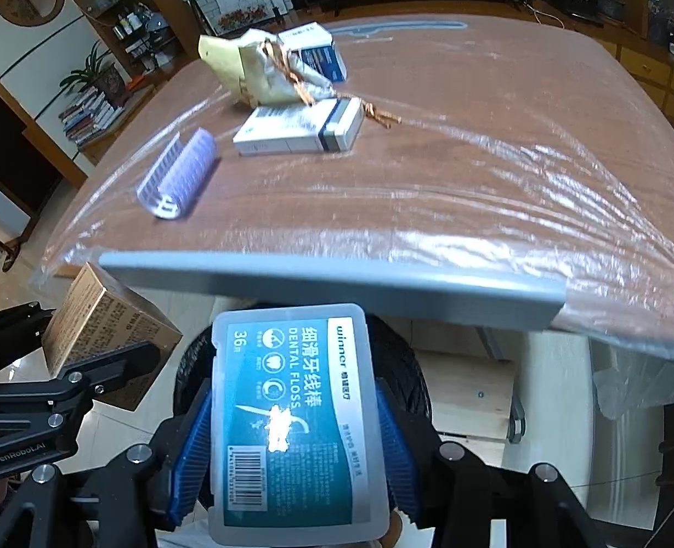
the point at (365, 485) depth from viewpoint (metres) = 0.083
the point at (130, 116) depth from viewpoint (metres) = 1.501
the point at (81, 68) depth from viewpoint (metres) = 1.331
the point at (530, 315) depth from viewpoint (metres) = 0.141
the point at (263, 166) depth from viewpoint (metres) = 0.246
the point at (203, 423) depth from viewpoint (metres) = 0.085
